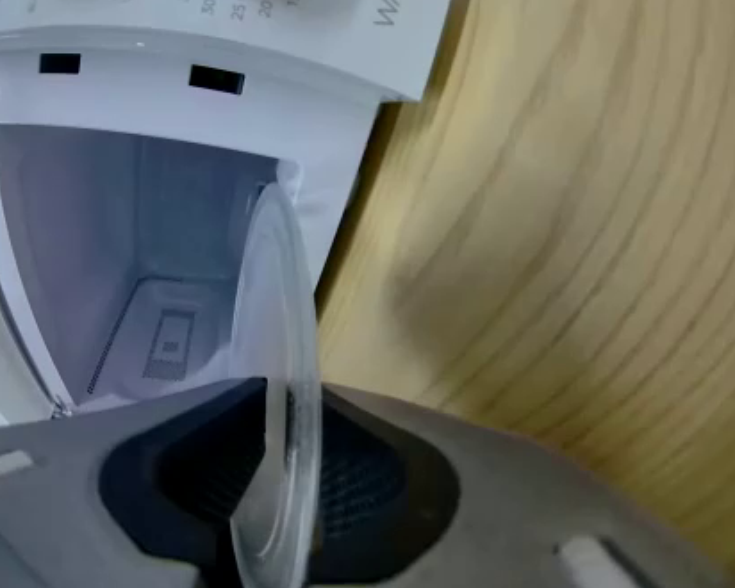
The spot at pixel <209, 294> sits 412 millimeters from the camera.
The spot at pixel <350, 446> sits 85 millimeters from the camera.
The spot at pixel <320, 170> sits 140 millimeters from the camera.
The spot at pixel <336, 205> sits 158 millimeters from the camera.
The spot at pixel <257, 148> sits 118 millimeters from the camera.
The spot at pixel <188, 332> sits 352 millimeters from the camera.
